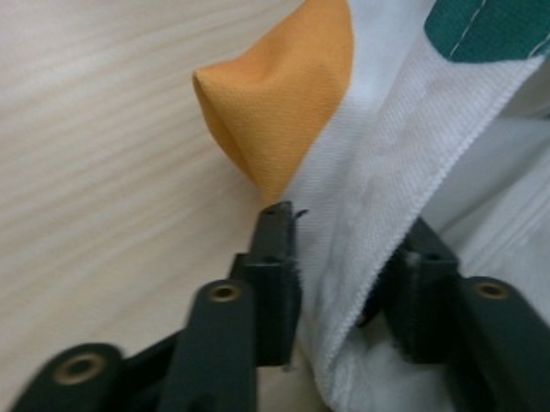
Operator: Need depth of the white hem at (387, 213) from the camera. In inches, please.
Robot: 3.0 inches.
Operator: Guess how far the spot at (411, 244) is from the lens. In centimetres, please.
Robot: 7.7 centimetres.
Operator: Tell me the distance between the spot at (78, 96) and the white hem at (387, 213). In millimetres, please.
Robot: 142 millimetres.
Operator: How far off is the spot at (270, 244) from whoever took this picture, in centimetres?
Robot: 8.1 centimetres.
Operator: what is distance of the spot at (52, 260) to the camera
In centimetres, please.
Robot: 12.7 centimetres.
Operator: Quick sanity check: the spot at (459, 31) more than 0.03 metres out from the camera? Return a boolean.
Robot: True
